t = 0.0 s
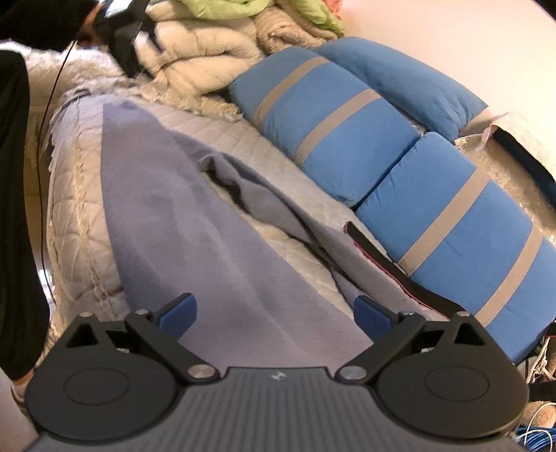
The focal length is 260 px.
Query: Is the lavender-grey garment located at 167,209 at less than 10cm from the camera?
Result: no
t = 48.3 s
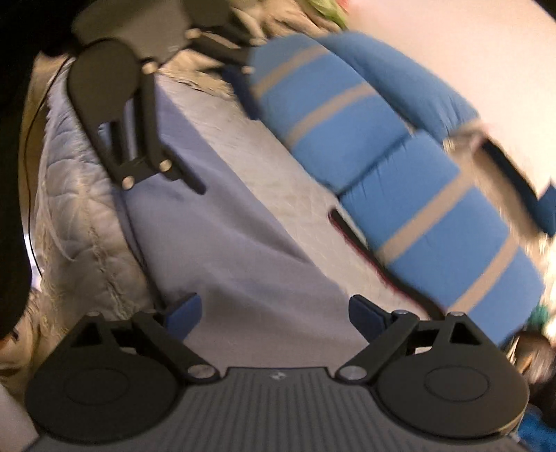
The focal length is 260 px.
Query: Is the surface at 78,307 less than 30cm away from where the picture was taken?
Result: yes
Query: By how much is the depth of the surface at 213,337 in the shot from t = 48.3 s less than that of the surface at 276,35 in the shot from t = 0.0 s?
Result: 54.8cm
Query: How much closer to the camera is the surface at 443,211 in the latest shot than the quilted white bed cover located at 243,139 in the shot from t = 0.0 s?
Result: 14.6cm
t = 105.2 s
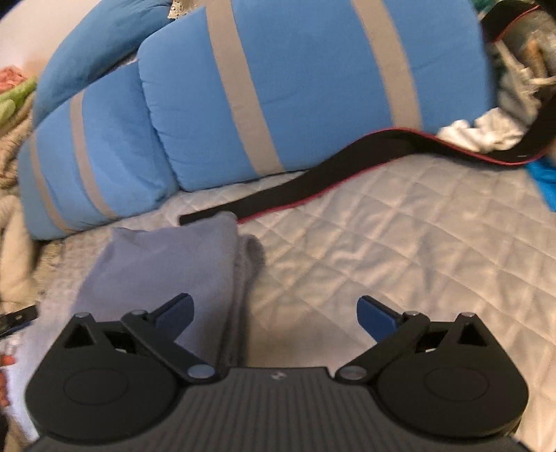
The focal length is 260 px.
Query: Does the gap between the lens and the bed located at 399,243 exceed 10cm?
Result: yes
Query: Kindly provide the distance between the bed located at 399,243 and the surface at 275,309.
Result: 14.4cm
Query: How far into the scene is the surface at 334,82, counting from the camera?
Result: 28.4cm
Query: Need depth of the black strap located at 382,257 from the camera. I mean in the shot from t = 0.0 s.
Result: 50.6cm
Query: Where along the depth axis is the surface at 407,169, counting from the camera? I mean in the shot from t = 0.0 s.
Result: 55.1cm
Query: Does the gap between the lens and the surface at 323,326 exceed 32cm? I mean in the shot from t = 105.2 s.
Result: no
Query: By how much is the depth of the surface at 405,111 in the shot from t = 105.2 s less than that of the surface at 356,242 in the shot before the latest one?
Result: 25.6cm
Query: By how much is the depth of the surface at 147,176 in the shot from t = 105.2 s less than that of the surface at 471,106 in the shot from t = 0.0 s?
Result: 16.1cm
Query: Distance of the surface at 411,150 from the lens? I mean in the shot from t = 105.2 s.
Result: 28.3cm
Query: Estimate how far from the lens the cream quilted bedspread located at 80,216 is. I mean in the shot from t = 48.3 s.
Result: 18.6cm
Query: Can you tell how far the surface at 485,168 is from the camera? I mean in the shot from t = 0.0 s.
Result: 52.4cm
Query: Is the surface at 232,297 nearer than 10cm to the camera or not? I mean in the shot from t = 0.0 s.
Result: no
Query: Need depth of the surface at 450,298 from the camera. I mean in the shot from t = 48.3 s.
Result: 47.6cm
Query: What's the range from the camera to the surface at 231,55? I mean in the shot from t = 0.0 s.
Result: 69.4cm
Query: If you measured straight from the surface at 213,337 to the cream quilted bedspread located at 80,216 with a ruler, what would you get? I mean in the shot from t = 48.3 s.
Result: 16.4cm
